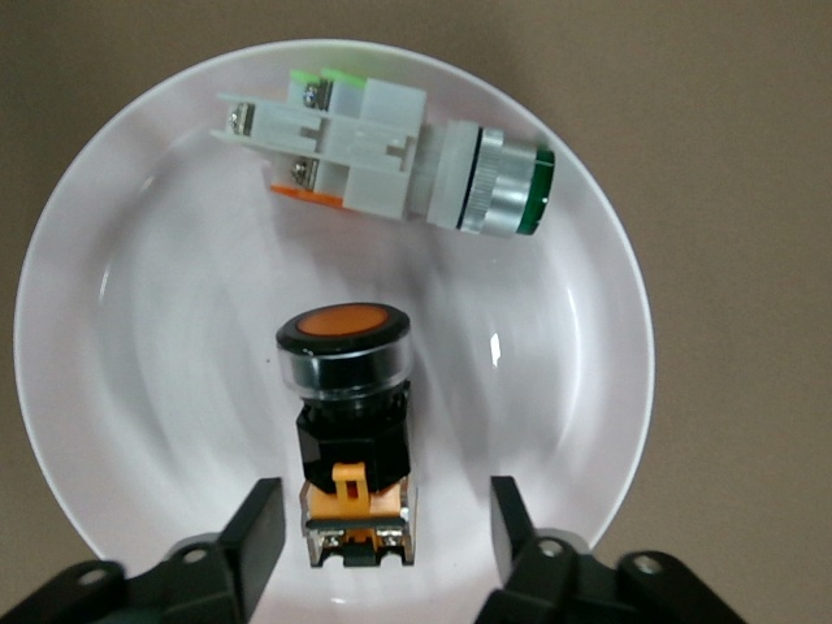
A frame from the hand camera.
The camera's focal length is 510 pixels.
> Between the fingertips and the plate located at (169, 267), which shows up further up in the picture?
The plate located at (169, 267).
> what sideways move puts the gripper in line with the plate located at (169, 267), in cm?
Left by 6.7 cm.
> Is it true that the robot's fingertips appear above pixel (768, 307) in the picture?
No.
